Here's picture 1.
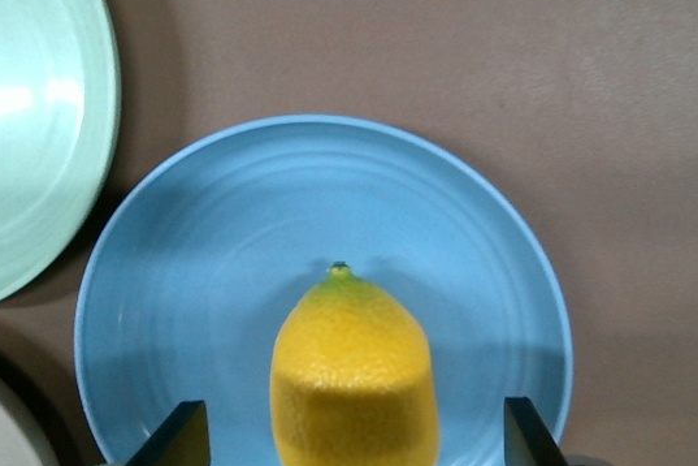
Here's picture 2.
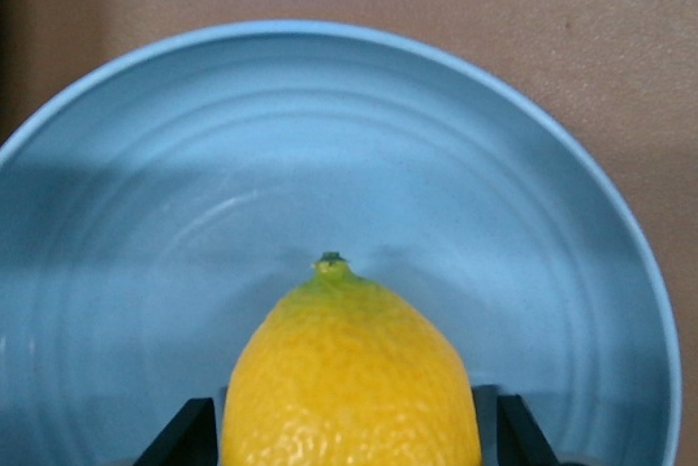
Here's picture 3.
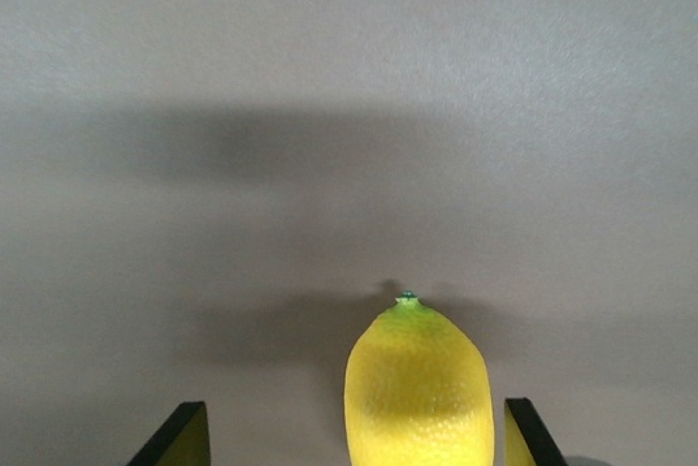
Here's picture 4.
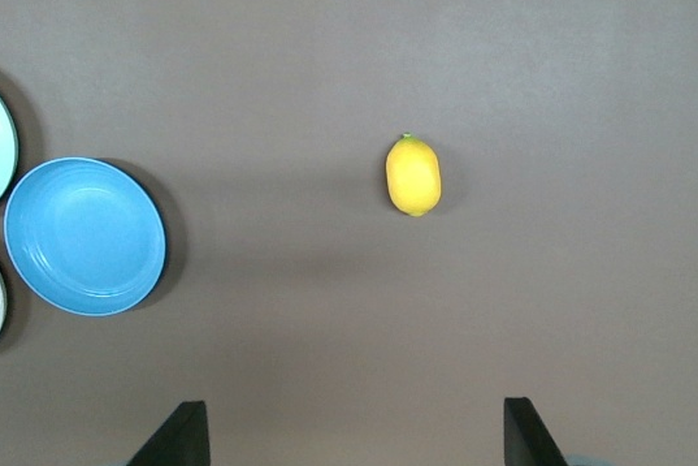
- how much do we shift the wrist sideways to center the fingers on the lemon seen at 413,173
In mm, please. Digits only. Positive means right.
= 40
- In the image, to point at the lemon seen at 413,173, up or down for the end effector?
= up
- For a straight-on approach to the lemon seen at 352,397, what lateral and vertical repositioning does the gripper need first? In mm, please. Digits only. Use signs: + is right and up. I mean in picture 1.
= [-1, 5]
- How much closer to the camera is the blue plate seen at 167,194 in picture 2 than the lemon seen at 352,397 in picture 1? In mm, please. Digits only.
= 23
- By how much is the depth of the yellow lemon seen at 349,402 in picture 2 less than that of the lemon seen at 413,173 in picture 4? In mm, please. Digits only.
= 440
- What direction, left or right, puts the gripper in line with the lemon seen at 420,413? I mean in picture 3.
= right
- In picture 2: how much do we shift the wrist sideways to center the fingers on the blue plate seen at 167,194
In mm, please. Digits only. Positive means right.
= -50
